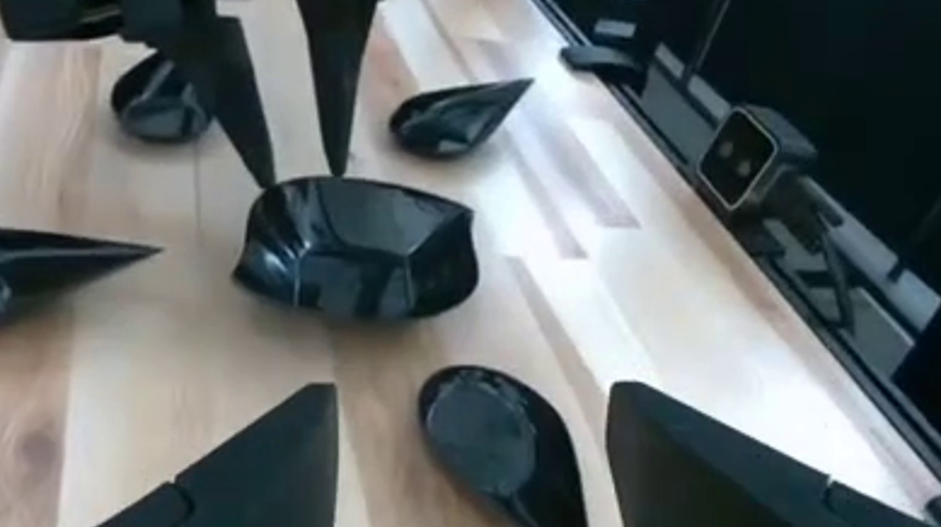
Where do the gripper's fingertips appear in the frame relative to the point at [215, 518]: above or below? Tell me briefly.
In the frame, the gripper's fingertips are above the point at [215, 518].
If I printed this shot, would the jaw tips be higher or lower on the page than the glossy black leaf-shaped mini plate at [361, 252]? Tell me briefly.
In the shot, the jaw tips appear lower than the glossy black leaf-shaped mini plate at [361, 252].
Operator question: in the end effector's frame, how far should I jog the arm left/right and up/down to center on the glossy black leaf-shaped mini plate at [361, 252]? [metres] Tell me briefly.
The gripper should go 0.027 m left and 0.030 m down.
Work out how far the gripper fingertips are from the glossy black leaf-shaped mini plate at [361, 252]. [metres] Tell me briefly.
approx 0.181 m
